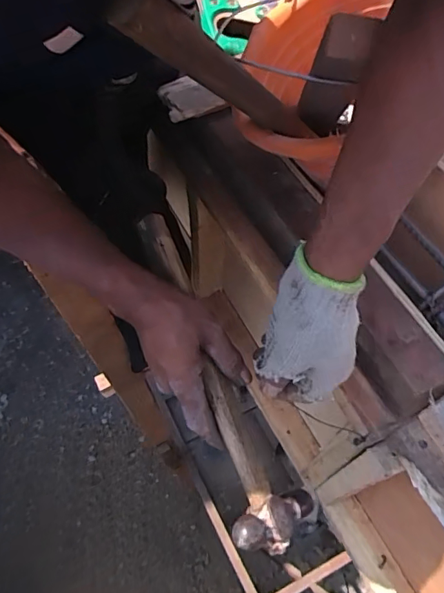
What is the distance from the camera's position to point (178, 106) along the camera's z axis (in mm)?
571

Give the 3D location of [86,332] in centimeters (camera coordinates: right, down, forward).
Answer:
(-21.8, 5.9, 74.1)

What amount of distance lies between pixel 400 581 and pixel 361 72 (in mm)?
763

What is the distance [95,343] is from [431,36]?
2.143ft

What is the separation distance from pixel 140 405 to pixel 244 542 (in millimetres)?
774

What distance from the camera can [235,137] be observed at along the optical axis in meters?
0.56

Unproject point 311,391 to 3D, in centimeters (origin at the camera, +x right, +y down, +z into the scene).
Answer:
(7.6, 8.0, 39.2)

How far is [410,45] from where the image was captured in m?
0.29

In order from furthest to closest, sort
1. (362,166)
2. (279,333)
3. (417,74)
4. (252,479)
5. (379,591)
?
(379,591)
(252,479)
(279,333)
(362,166)
(417,74)

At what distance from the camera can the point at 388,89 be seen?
0.986ft

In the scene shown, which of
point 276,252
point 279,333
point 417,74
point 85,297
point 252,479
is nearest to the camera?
point 417,74

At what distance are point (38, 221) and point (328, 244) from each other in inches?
8.92

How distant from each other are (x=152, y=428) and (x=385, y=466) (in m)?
0.77

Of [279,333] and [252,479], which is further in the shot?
[252,479]

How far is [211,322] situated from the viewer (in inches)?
15.90

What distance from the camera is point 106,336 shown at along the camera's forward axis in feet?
2.56

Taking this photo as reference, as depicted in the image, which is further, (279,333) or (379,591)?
(379,591)

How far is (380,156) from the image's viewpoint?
1.012ft

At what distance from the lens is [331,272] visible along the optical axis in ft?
1.09

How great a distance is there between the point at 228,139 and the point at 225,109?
43mm

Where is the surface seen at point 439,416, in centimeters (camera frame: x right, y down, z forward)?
(18.4, 10.2, 39.2)

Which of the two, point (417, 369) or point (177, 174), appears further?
point (177, 174)

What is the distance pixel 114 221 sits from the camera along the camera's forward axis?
0.49 metres
